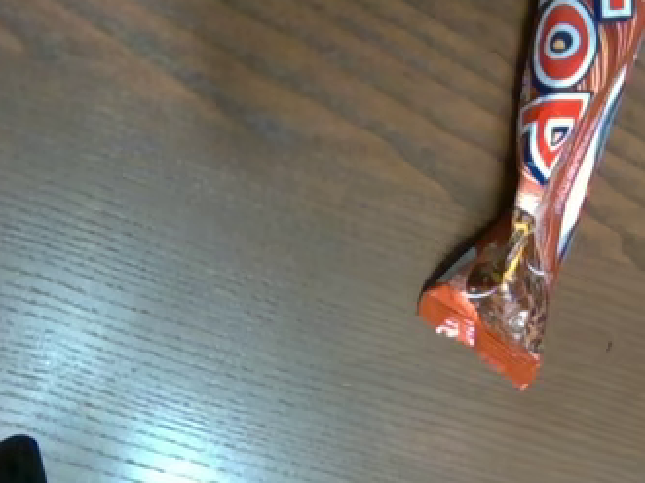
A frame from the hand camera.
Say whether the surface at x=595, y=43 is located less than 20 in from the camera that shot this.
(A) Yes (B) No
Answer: (A) Yes
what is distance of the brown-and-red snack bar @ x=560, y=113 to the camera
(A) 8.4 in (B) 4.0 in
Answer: (A) 8.4 in
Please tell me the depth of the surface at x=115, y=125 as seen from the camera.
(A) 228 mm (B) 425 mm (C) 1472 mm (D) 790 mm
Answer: (A) 228 mm
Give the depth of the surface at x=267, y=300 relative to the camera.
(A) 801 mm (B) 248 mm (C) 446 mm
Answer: (B) 248 mm
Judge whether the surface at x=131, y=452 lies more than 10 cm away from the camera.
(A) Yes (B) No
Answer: (A) Yes
